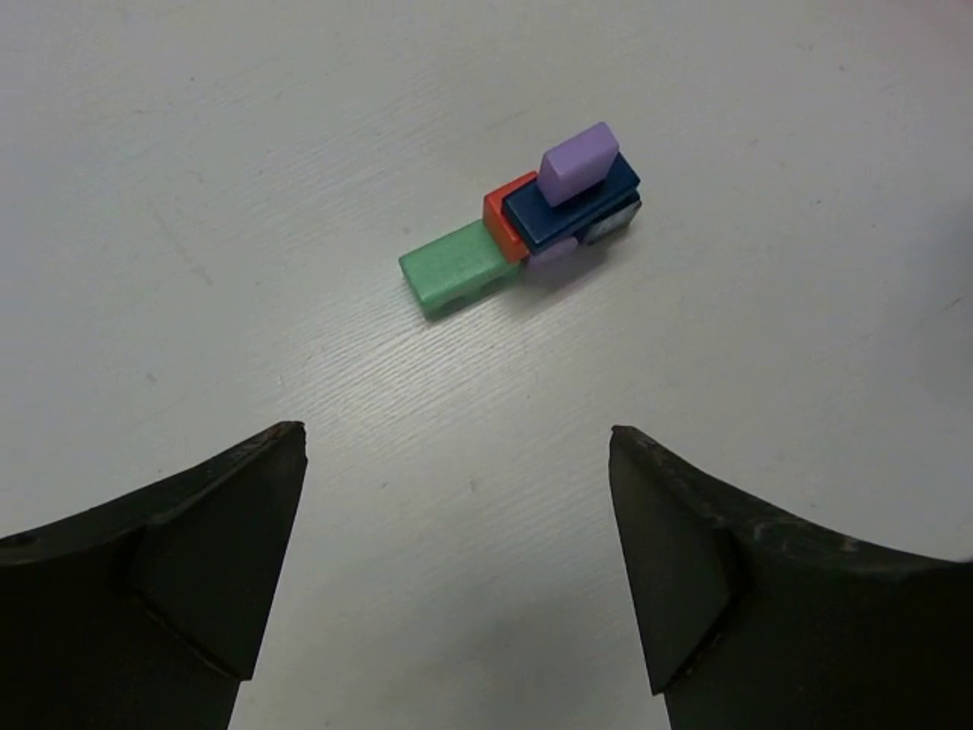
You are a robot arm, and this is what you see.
Of the green bar and the purple block at (575,166), the one in front from the camera's view is the purple block.
From one end to the other, the purple block at (575,166) is roughly 3.8 cm.
As the crow flies, the green bar at (461,262) to the purple block at (575,166) is 9.0 cm.
